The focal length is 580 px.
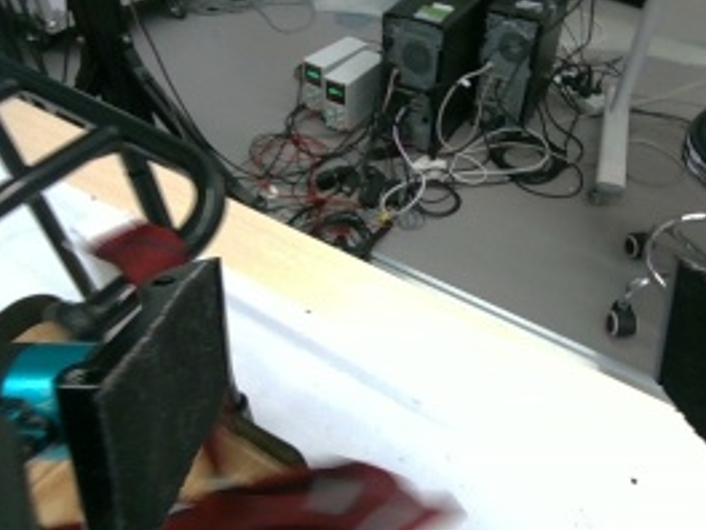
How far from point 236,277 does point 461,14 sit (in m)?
1.214

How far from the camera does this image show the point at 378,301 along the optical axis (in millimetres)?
388

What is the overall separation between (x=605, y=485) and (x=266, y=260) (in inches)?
10.05

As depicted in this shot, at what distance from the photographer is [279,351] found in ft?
1.110

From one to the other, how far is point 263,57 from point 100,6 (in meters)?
0.834

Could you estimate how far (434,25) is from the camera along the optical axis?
1341 millimetres

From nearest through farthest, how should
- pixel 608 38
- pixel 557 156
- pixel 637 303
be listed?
pixel 637 303
pixel 557 156
pixel 608 38

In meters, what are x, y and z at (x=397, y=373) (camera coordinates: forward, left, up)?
(0.327, -0.025, -0.061)

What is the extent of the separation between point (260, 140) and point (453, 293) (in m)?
0.741

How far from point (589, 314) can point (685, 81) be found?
3.874 ft

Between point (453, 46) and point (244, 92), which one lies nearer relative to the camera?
point (453, 46)

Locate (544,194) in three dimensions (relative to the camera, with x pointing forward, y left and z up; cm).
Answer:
(148.2, -49.5, 18.3)

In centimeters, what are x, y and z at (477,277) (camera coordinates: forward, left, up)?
(128.7, -27.8, -2.7)

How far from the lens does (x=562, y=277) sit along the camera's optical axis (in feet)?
4.201

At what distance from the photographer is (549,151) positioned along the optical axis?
156.3 cm

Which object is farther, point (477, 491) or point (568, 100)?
point (568, 100)

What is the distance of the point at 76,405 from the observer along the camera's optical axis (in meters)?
0.063

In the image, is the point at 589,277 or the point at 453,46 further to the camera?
the point at 453,46

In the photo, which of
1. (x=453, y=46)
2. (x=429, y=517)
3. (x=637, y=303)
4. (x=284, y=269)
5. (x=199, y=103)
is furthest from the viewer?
(x=199, y=103)

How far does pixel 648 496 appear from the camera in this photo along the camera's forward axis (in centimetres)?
27.3

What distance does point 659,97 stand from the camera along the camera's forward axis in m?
1.825

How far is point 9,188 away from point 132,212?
0.295 metres

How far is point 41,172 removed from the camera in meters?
0.151
